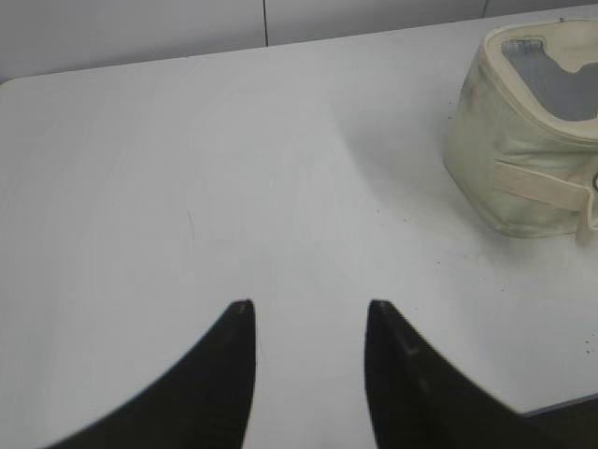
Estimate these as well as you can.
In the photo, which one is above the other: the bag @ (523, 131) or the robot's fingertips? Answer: The bag @ (523, 131)
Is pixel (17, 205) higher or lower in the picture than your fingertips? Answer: Higher
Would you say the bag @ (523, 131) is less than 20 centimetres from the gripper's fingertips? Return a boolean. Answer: False
